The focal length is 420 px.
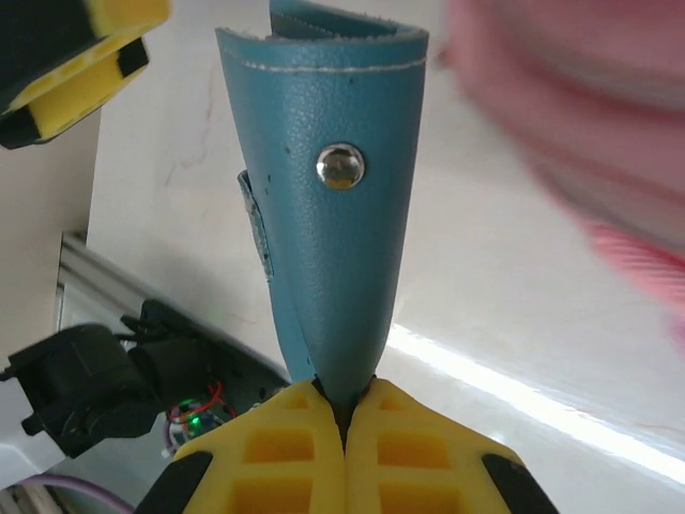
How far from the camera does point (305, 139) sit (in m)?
0.058

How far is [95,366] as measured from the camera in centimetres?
30.4

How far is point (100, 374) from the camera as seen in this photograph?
0.301 metres

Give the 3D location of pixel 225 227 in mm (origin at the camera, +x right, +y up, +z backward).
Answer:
(-108, 28, -393)

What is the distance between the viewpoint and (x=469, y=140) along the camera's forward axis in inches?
10.40

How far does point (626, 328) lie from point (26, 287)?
661mm

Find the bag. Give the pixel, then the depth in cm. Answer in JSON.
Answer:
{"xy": [599, 129], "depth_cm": 14.7}

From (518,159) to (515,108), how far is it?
0.082 m

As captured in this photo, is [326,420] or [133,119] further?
[133,119]

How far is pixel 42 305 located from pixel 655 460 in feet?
2.246

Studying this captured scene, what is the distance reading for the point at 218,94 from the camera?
391 millimetres

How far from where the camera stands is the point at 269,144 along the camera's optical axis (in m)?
0.061

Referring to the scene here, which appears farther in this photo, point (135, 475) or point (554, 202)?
point (135, 475)

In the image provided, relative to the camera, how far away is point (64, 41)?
11.4 cm

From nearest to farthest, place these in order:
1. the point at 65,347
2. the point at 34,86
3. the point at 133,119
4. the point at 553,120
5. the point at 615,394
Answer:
the point at 34,86 → the point at 553,120 → the point at 615,394 → the point at 65,347 → the point at 133,119

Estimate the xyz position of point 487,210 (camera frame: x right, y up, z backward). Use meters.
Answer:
(0.091, 0.029, -0.260)

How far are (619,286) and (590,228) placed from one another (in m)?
0.034

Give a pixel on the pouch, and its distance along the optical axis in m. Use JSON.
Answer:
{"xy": [333, 237], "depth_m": 0.065}

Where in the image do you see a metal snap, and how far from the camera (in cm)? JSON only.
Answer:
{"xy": [340, 167], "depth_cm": 5.9}

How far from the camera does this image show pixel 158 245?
45.4cm
